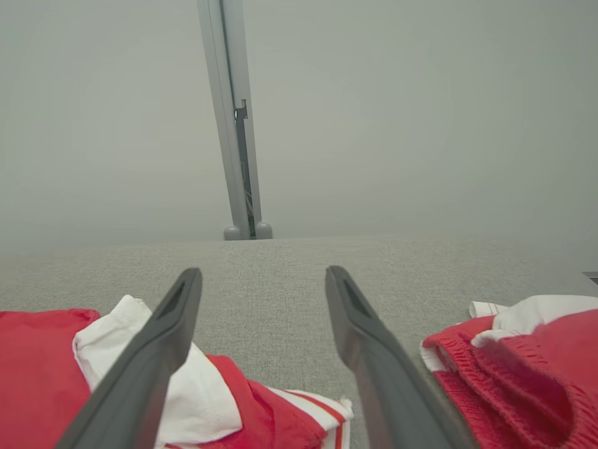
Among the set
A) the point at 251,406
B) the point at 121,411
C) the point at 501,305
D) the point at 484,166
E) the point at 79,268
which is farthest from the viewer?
the point at 484,166

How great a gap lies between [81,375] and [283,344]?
13.9cm

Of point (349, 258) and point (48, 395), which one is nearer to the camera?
point (48, 395)

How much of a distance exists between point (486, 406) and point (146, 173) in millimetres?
662

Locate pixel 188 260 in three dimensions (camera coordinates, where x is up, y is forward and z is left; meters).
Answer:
(-0.043, 0.354, 0.133)

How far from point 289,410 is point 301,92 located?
55.6 centimetres

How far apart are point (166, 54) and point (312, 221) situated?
433 millimetres

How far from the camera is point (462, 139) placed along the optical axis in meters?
0.644

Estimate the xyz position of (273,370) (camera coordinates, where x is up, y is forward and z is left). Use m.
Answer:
(-0.104, 0.212, 0.019)

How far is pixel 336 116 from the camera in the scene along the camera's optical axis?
61.2cm

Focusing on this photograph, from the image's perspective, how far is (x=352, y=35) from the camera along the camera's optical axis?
55.4cm

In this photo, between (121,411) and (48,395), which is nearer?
(121,411)

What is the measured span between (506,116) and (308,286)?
22.00 inches

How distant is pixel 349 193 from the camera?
2.257ft

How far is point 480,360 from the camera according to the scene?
197 mm

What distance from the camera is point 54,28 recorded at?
0.501 metres

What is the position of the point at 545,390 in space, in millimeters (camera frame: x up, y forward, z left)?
(-85, 163, -127)

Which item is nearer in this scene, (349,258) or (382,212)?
(349,258)

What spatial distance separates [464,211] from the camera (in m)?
0.717

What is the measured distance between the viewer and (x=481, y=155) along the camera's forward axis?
2.165 ft

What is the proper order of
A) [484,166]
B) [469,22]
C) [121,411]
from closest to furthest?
[121,411] < [469,22] < [484,166]

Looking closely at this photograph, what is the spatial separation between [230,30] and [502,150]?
55.9cm

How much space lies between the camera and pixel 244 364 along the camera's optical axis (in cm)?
21.6
